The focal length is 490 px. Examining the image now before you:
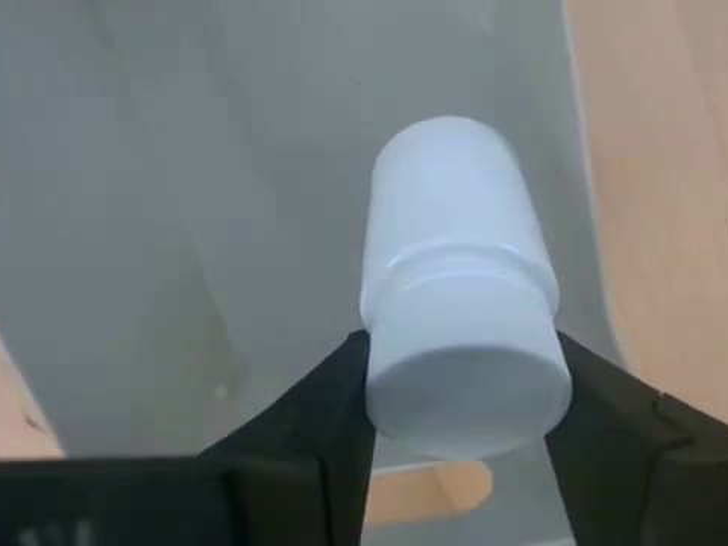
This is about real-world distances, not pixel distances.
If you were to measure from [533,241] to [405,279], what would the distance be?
0.091ft

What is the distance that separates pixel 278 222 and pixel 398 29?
0.252 ft

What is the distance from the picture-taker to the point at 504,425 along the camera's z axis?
0.08 metres

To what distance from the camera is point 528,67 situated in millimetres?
151

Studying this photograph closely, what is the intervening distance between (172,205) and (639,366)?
0.608 feet

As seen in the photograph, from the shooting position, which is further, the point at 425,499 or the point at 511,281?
the point at 425,499

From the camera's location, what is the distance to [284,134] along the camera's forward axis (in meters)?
0.17

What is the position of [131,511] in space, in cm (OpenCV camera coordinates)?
(-1.6, 1.7, 3.6)

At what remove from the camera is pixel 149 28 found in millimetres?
164

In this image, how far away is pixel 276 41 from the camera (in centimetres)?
15.9

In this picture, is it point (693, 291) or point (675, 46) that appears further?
point (693, 291)

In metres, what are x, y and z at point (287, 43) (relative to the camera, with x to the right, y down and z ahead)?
(-0.024, -0.074, 0.159)

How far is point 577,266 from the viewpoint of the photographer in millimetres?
171

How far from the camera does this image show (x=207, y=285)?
0.20m

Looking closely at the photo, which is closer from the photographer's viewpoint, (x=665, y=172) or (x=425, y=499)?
(x=665, y=172)

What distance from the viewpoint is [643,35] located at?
143 mm

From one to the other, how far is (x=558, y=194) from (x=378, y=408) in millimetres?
116

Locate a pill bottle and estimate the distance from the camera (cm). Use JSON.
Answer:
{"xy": [458, 288], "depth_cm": 7.9}
